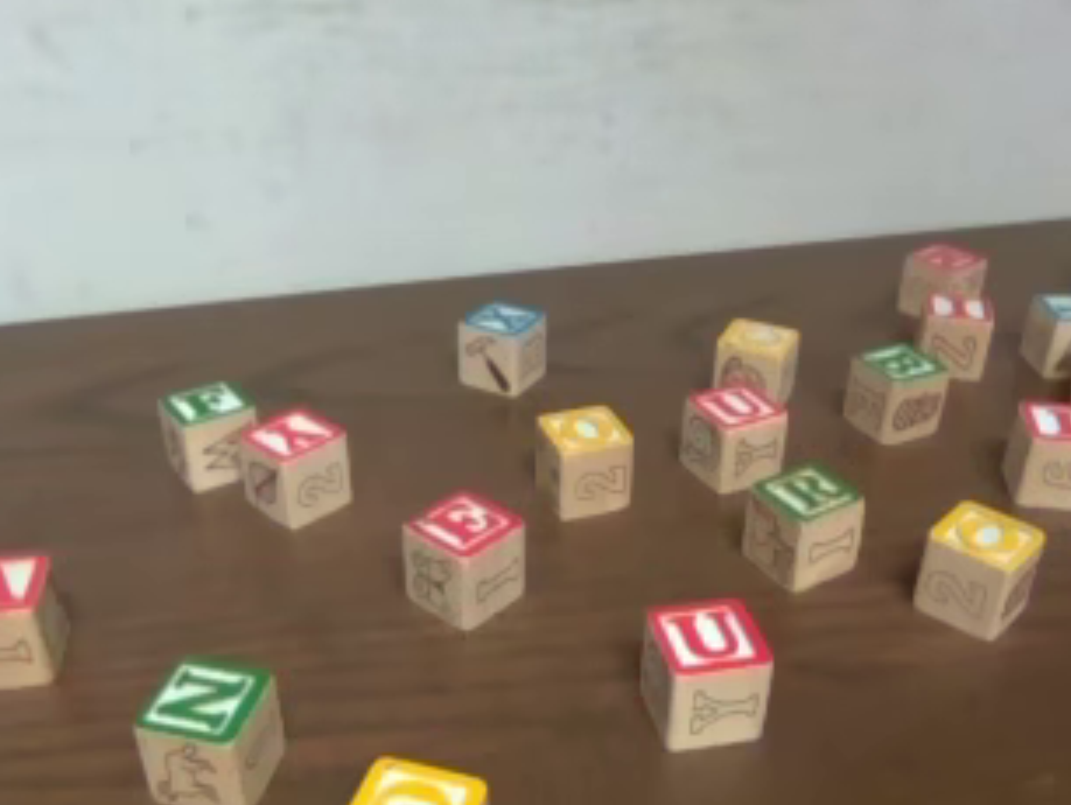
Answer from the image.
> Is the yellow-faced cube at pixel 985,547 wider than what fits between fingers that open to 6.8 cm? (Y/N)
N
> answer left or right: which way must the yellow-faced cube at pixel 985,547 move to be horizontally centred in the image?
left
